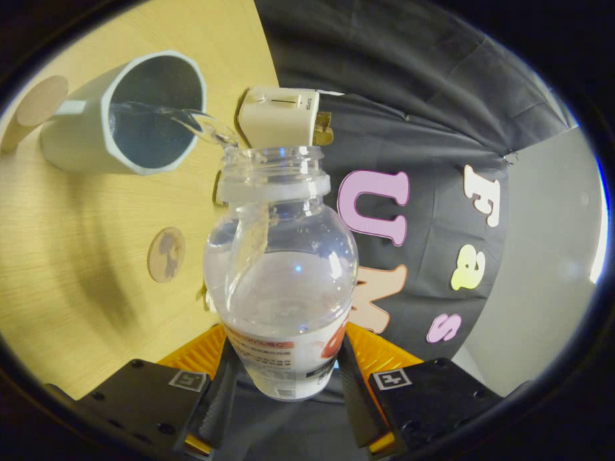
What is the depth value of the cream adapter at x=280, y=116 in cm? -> 35.3
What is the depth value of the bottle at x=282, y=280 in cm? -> 7.6
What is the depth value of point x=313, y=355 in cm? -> 8.5
